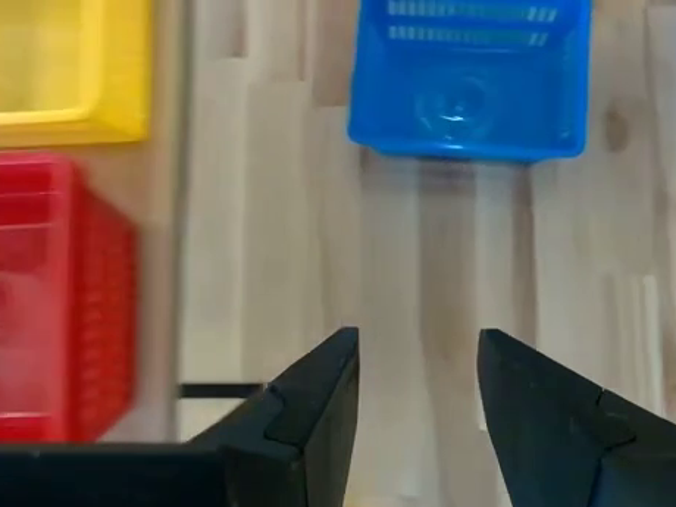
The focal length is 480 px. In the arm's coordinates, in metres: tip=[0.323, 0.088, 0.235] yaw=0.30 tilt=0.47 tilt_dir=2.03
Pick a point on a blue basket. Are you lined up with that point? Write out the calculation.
Blue basket: pixel (470, 81)
Going straight down, the gripper lands at: (425, 333)
Offset right in the picture ≈ 0.037 m
Offset up in the picture ≈ 0.196 m
Picture right, in the arm's axes = (cos(yaw), sin(yaw)) = (cos(0.30), sin(0.30)) = (0.955, 0.296)
Picture up, in the arm's axes = (-sin(yaw), cos(yaw)) = (-0.296, 0.955)
Move = offset right * picture right + offset up * picture up = 0.037 * (0.955, 0.296) + 0.196 * (-0.296, 0.955) = (-0.023, 0.198) m
Goal = tip + move = (0.323, 0.088) + (-0.023, 0.198) = (0.300, 0.286) m
Length of the move = sqrt((-0.023)^2 + 0.198^2) = 0.199 m
Lined up (within 0.02 m)? 0.199 >= 0.02, so no
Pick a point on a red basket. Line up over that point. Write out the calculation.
Red basket: pixel (22, 244)
Going straight down, the gripper lands at: (425, 333)
Offset right in the picture ≈ -0.193 m
Offset up in the picture ≈ 0.044 m
Picture right, in the arm's axes = (cos(yaw), sin(yaw)) = (cos(0.30), sin(0.30)) = (0.955, 0.296)
Picture up, in the arm's axes = (-sin(yaw), cos(yaw)) = (-0.296, 0.955)
Move = offset right * picture right + offset up * picture up = -0.193 * (0.955, 0.296) + 0.044 * (-0.296, 0.955) = (-0.197, -0.015) m
Goal = tip + move = (0.323, 0.088) + (-0.197, -0.015) = (0.126, 0.073) m
Length of the move = sqrt((-0.197)^2 + (-0.015)^2) = 0.198 m
Lined up before moving (within 0.02 m)? 0.198 >= 0.02, so no
